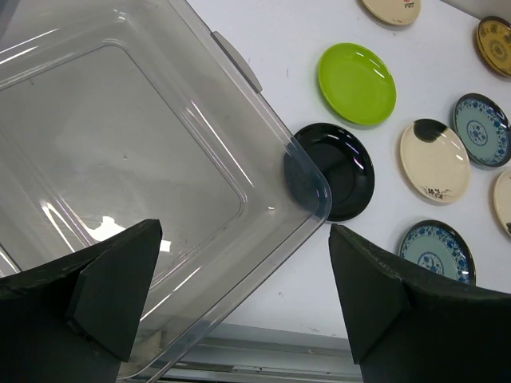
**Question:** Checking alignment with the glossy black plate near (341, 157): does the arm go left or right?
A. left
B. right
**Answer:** B

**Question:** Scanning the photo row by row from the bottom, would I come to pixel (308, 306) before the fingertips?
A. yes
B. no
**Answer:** A

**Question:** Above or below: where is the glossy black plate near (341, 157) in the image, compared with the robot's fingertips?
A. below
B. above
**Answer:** B

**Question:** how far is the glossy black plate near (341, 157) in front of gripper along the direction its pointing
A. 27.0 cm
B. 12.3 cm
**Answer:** A

